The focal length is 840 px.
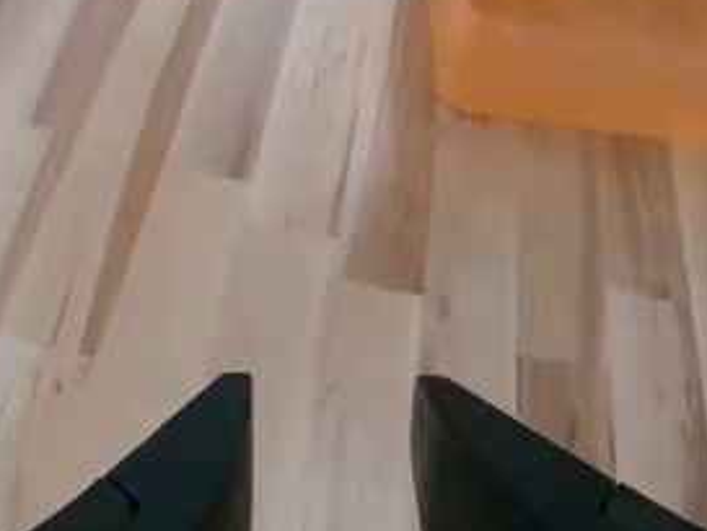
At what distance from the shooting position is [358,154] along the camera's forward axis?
437mm

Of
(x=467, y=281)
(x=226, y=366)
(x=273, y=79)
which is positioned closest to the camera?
(x=226, y=366)

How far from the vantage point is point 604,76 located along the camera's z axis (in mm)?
446

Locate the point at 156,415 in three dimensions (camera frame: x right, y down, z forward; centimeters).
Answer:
(-7.9, 6.0, 33.0)

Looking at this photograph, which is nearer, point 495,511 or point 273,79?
point 495,511

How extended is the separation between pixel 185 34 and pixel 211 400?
40.1 centimetres

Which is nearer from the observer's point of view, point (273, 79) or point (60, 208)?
point (60, 208)

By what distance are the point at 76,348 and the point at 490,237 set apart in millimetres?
207

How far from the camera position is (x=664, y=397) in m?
0.390

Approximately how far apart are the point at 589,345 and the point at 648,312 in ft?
0.135

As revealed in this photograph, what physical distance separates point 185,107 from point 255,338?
0.459ft

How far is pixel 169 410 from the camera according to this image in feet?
1.090

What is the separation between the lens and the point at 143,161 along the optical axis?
0.404 metres

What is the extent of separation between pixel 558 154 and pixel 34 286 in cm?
28.3

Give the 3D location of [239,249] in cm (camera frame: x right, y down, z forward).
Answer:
(-5.4, -0.7, 38.6)

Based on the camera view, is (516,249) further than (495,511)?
Yes

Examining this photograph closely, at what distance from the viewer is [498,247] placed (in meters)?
0.422

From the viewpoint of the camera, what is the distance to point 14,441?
31.0cm

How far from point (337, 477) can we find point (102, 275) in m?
0.134

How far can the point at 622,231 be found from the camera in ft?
1.462

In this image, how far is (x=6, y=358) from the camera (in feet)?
1.079

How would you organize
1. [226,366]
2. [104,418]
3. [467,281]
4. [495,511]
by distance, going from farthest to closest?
[467,281]
[226,366]
[104,418]
[495,511]

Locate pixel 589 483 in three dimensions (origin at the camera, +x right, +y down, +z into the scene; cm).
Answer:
(2.1, 2.0, 7.8)
